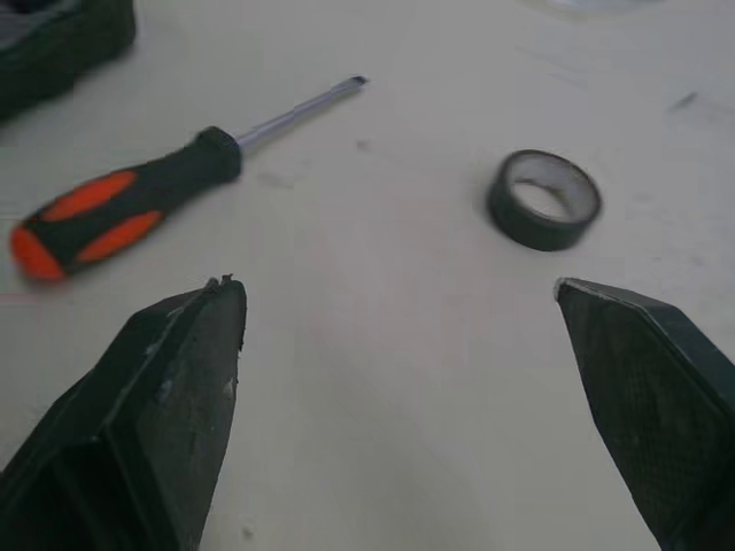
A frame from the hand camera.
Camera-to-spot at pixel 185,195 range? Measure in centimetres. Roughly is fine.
19 cm
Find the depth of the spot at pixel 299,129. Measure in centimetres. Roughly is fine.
24 cm
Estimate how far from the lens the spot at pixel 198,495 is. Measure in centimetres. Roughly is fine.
7 cm
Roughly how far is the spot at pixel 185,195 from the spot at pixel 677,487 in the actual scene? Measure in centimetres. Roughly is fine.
19 cm
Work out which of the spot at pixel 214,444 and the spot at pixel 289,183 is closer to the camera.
the spot at pixel 214,444
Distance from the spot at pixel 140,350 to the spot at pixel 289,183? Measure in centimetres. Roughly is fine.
16 cm
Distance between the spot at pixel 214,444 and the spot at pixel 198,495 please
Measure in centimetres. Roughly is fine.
1 cm
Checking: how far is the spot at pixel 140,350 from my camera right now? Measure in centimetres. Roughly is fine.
6 cm
